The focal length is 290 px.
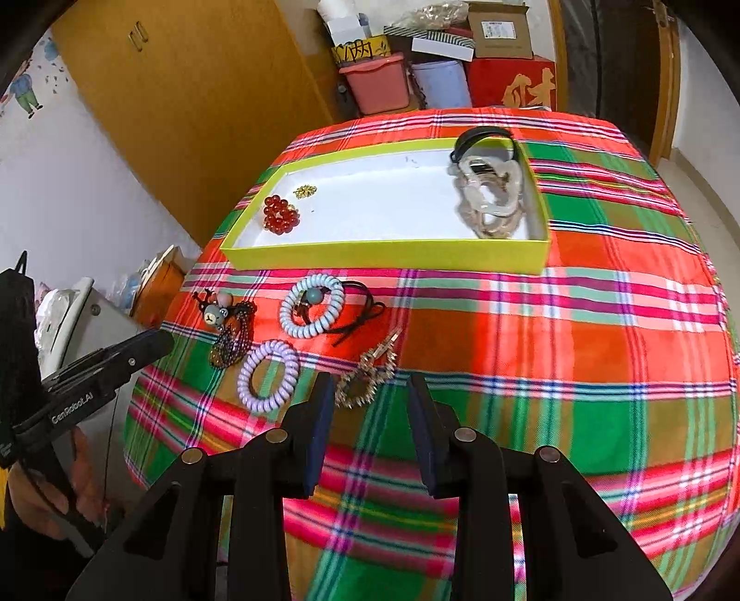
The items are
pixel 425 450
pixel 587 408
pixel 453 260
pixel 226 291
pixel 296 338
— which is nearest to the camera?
pixel 425 450

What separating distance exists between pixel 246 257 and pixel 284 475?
220 millimetres

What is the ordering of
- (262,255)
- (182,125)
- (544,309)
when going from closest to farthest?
(544,309), (262,255), (182,125)

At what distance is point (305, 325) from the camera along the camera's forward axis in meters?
0.208

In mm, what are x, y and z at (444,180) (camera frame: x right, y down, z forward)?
(75, -128, 253)

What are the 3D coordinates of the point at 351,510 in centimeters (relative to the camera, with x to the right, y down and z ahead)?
(-1.0, 11.2, 13.1)

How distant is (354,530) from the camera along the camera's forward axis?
0.405 feet

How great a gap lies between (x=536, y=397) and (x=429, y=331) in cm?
7.9

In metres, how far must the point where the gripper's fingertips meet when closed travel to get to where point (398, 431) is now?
0.041

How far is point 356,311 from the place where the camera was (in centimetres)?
20.1

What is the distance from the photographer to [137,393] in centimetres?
23.0

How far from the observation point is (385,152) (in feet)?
0.903

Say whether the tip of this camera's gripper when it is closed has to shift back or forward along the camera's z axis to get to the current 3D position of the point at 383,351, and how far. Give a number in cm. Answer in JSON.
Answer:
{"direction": "forward", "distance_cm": 4.9}

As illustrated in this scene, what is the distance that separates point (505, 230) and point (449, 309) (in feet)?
0.234

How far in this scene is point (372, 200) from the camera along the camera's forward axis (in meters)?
0.265

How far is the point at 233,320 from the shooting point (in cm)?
22.8

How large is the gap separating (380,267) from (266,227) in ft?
0.497

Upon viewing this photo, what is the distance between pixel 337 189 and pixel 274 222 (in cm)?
7.9

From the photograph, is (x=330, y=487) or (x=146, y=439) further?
(x=146, y=439)

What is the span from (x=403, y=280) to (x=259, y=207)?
0.198 metres

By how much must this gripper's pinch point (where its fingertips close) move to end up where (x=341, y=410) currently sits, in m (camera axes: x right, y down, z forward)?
(-0.018, 0.024, 0.037)

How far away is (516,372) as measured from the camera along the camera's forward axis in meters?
0.146

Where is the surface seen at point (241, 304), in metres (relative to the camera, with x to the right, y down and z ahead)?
(-0.113, -0.005, 0.236)

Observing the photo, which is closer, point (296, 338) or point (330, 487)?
point (330, 487)

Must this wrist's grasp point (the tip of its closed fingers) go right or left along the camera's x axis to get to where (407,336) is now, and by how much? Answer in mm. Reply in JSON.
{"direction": "right", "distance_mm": 24}

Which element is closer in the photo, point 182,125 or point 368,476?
point 368,476

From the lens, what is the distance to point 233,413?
7.31 inches
